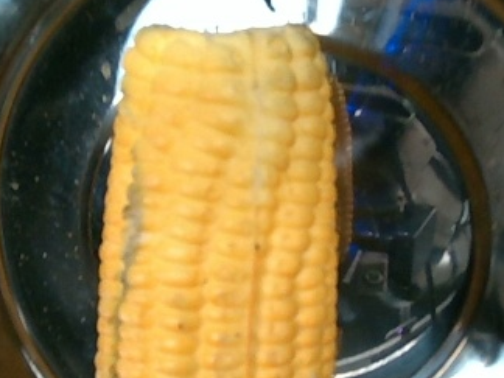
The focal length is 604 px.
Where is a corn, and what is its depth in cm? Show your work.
Location: (215, 308)
Edges: (99, 302), (337, 312)
Size in pixels = √((337 - 99)² + (312 - 302)²) = 238 px
Actual size ≈ 4.9 cm
Depth = focal length · actual size / size in pixels = 604 · 4.9 / 238 = 12.4 cm
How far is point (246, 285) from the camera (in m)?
0.116
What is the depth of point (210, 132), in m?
0.113
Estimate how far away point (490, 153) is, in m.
0.192
